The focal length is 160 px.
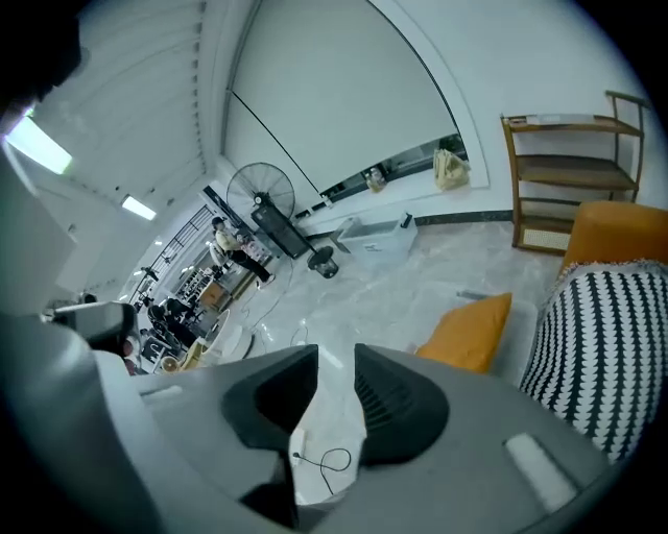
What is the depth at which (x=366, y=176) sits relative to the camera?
4.420 feet

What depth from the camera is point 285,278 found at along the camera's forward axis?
7.978 feet

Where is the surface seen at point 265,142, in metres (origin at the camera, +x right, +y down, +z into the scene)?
(-0.874, -1.711, 1.724)

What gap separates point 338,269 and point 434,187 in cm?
115.1

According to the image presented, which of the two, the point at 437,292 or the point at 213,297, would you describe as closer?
the point at 437,292

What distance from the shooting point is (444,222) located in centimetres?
108.9

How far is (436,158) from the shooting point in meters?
0.790

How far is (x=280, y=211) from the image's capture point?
1.727m

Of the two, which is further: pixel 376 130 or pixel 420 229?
pixel 420 229

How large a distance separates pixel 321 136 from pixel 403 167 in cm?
84.2

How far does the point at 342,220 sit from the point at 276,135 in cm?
136.9

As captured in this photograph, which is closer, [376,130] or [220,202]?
[376,130]

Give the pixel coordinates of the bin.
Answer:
[524, 337]

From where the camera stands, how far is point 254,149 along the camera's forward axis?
196.4 centimetres

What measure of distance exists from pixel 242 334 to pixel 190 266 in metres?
4.657

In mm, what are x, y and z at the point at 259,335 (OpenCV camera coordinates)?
(-871, 834, 1769)

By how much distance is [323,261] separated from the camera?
5.659ft

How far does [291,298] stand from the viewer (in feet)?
6.168
